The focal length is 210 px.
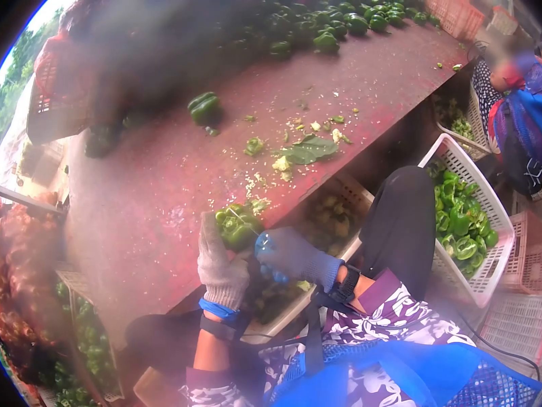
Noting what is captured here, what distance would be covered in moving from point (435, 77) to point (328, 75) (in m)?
0.408

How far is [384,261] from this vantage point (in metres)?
0.302

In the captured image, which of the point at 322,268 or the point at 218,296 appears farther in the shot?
the point at 218,296

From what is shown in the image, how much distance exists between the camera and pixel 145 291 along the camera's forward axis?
16.73 inches

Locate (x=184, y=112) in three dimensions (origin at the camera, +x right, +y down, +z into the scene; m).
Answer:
(-0.266, -0.280, 0.557)

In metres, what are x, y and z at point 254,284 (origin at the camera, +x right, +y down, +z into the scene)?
(-0.054, 0.247, 0.610)

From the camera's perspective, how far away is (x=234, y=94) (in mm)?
545

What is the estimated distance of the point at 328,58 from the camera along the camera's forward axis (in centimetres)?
53.3

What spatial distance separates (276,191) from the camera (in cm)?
43.9

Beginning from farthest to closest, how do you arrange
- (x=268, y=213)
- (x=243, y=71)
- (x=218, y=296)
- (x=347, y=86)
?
(x=243, y=71) → (x=347, y=86) → (x=268, y=213) → (x=218, y=296)

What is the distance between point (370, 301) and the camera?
25.5 cm

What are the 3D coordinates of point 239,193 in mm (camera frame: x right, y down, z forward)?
(-70, -21, 456)

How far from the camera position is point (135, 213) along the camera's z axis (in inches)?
19.44

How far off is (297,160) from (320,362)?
396 millimetres

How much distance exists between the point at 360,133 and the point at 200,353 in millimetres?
558

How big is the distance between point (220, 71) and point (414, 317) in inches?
30.75

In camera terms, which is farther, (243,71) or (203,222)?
(243,71)

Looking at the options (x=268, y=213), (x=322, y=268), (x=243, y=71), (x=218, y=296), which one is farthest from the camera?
(x=243, y=71)

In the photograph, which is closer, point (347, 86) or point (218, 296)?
point (218, 296)

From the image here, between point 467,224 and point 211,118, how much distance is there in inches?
31.67

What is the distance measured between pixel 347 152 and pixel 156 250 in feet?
1.669

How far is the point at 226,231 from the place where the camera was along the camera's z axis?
1.167 feet

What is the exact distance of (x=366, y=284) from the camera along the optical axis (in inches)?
10.57
